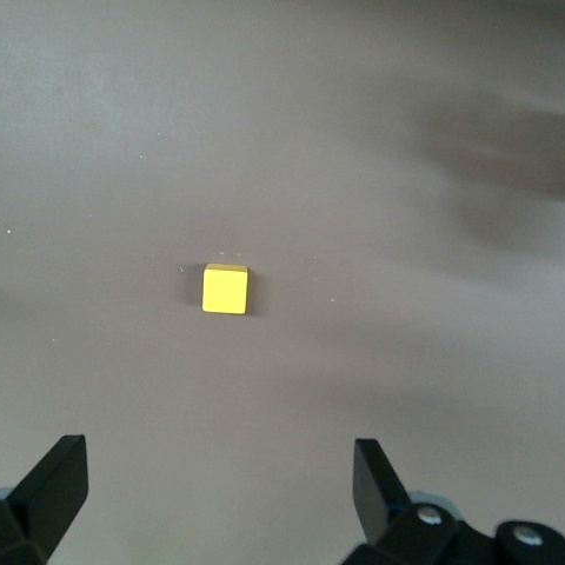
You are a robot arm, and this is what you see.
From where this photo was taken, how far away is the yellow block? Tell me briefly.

That's 20.5 inches.

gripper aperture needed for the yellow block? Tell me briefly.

Probably around 1.9 inches.

